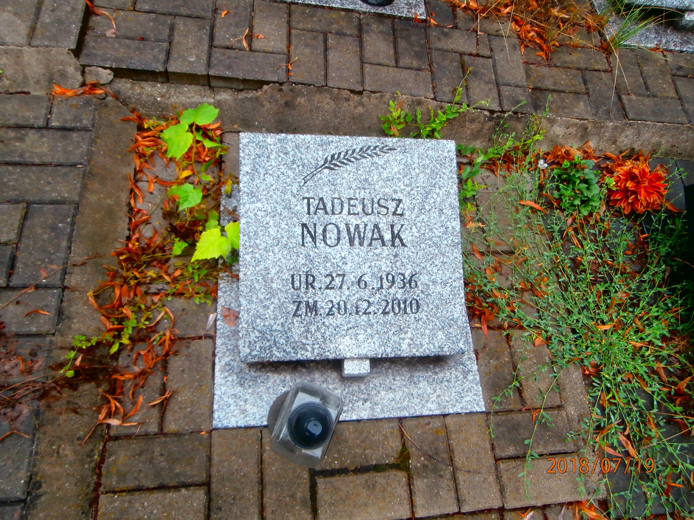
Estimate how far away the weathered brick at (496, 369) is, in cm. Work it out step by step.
Endpoints: (489, 330), (506, 410)
Physical size ≈ 20.6 cm
Size in pixels = √((506 - 489)² + (410 - 330)²) = 82 px
Focal length ≈ 480 px
Depth = focal length · physical size / size in pixels = 480 · 20.6 / 82 = 120.6 cm
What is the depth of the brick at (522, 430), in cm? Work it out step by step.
Endpoints: (493, 438), (569, 431)
Physical size ≈ 18.2 cm
Size in pixels = √((569 - 493)² + (438 - 431)²) = 76 px
Depth = focal length · physical size / size in pixels = 480 · 18.2 / 76 = 114.9 cm
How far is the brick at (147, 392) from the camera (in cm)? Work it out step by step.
Endpoints: (163, 361), (128, 436)
Physical size ≈ 18.3 cm
Size in pixels = √((163 - 128)² + (436 - 361)²) = 83 px
Depth = focal length · physical size / size in pixels = 480 · 18.3 / 83 = 105.8 cm
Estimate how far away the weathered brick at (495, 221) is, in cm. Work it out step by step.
Endpoints: (489, 191), (491, 251)
Physical size ≈ 17.5 cm
Size in pixels = √((491 - 489)² + (251 - 191)²) = 60 px
Depth = focal length · physical size / size in pixels = 480 · 17.5 / 60 = 140.0 cm
